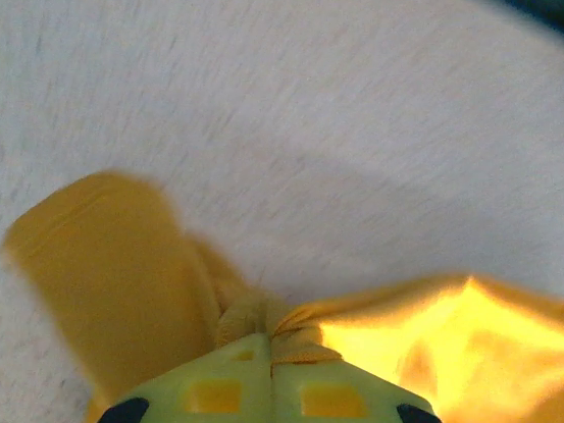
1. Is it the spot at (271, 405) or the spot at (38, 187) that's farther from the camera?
The spot at (38, 187).
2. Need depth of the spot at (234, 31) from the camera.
33.5 centimetres.
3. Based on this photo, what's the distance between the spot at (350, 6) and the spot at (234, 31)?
13.1 centimetres.
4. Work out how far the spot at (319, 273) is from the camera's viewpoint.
31.7 centimetres.
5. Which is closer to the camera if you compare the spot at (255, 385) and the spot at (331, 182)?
The spot at (255, 385).
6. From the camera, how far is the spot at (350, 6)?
39.2 centimetres.
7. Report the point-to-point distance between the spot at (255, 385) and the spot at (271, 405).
0.6 centimetres.
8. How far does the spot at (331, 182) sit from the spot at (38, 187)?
22.0 centimetres.
